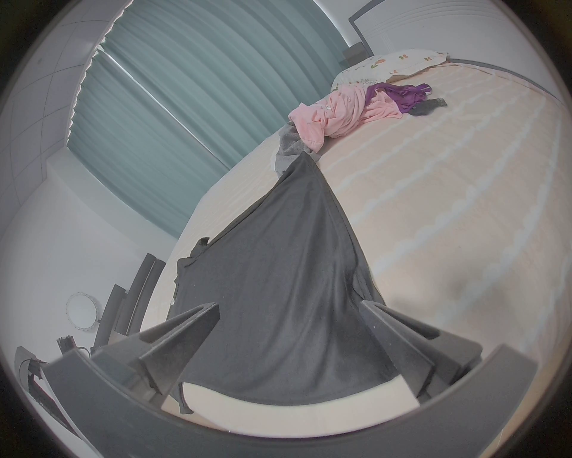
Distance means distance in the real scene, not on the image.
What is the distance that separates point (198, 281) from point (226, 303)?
18.8 cm

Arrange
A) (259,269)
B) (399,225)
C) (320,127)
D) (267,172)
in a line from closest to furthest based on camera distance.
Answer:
(399,225), (259,269), (320,127), (267,172)

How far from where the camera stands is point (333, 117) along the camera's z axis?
0.310 metres

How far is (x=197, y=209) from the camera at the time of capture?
3.861 feet

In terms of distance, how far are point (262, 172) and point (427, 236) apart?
55.4 centimetres

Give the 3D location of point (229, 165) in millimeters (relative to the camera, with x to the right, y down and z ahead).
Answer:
(-615, -700, 1563)

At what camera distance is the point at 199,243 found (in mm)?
478

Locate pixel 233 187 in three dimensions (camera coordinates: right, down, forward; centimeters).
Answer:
(-26.4, -21.0, 74.4)

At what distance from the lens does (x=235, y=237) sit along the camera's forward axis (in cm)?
37.7

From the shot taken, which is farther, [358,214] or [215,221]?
[215,221]

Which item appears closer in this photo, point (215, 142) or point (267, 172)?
point (267, 172)

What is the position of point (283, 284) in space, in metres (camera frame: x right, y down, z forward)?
(-0.003, 0.076, 0.206)

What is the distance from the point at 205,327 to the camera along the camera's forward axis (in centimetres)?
7.4

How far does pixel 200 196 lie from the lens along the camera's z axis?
178.9 centimetres

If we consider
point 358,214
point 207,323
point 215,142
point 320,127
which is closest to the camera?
point 207,323

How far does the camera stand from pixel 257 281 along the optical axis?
0.240 metres

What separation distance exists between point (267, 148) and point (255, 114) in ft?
2.484

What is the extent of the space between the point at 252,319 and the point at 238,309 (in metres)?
0.041

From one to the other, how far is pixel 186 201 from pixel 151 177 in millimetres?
566

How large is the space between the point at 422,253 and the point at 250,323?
0.757ft

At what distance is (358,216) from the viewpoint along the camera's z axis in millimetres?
199

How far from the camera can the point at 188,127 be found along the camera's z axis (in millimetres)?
1218

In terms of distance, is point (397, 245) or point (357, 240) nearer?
point (397, 245)
